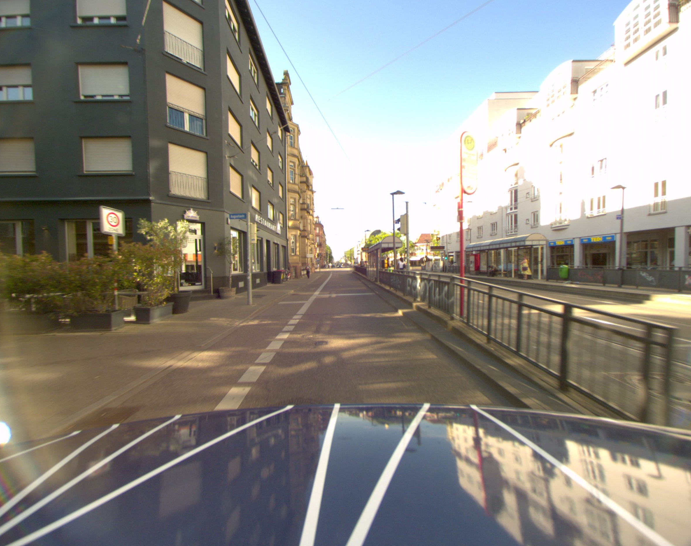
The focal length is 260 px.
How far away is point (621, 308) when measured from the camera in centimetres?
931

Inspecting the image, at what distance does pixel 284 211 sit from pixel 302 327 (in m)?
20.7

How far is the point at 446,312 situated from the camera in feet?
19.8

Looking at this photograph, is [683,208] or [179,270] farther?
[683,208]

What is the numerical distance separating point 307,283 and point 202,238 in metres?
11.5

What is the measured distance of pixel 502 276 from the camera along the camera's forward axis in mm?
20999

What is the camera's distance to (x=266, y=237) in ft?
62.2

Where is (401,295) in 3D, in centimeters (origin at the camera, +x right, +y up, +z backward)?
(224, -90, -1085)

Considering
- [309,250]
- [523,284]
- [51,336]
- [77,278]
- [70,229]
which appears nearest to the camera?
[77,278]

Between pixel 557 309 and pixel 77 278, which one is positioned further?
pixel 557 309

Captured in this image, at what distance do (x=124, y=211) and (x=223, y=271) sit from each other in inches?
165

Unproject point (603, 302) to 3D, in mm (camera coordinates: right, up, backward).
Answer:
(9825, -1125, -10447)

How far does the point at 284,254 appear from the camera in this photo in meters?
26.6

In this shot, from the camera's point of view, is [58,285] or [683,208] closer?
[58,285]

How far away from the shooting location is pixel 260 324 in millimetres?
7806

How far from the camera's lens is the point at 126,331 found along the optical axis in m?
6.63

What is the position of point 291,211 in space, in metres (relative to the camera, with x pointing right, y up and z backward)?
(-5.90, 6.53, -28.07)

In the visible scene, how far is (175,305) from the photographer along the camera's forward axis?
26.4 feet

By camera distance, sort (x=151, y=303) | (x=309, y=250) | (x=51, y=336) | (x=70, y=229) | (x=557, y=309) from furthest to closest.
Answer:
(x=309, y=250) > (x=70, y=229) > (x=557, y=309) > (x=151, y=303) > (x=51, y=336)

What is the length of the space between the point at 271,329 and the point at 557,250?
32.9 meters

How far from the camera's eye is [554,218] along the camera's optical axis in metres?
25.4

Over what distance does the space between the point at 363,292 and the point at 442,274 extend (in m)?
16.4

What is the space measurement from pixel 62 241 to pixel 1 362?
24.6 ft
